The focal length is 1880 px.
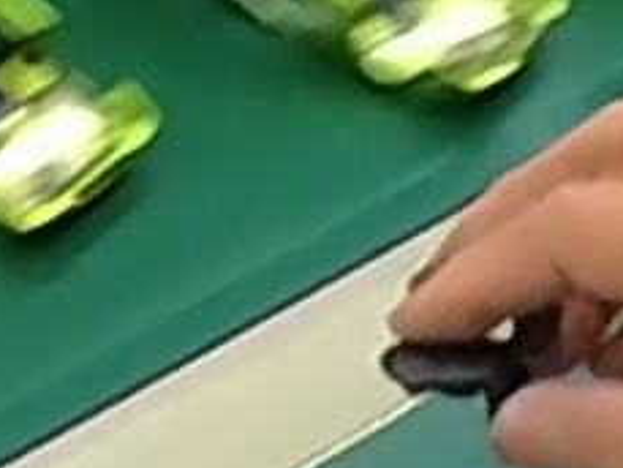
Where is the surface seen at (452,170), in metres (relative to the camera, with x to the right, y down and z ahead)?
(0.039, -0.018, 0.527)

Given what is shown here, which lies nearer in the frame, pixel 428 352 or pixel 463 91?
pixel 428 352

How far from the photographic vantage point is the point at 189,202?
0.500 m

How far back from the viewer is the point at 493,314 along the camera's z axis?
1.157ft

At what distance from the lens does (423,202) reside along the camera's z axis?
52.4 centimetres

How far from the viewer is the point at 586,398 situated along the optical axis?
33.8 centimetres

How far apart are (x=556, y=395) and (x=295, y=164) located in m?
0.189

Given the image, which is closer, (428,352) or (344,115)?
(428,352)

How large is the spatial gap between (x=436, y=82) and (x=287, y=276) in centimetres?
6.7

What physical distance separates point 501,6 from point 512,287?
20.9 cm

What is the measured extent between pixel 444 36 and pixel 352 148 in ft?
0.141

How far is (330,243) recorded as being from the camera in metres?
0.515

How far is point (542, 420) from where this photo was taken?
34.3cm

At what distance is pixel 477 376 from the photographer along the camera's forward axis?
0.358m

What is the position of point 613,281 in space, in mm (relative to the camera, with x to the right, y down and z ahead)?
(52, 8, 331)

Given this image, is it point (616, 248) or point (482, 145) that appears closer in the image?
point (616, 248)

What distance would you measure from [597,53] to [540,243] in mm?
215

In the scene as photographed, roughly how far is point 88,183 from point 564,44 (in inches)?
6.04

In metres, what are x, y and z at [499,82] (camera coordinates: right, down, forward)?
(0.051, -0.041, 0.516)

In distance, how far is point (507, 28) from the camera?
21.15 inches

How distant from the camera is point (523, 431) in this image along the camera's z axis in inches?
13.69
